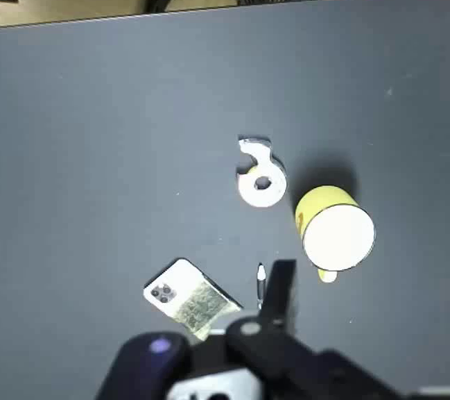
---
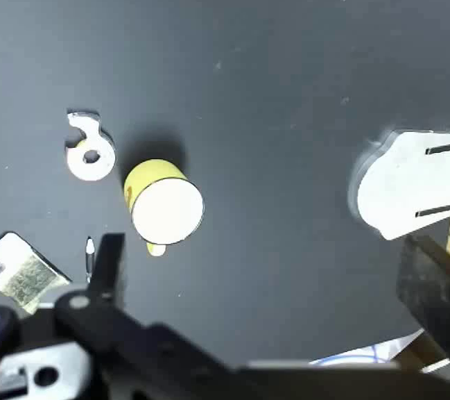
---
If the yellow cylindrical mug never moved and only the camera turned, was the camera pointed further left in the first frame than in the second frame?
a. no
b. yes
b
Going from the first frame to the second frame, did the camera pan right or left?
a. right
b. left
a
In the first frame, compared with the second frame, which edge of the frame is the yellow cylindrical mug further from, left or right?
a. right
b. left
b
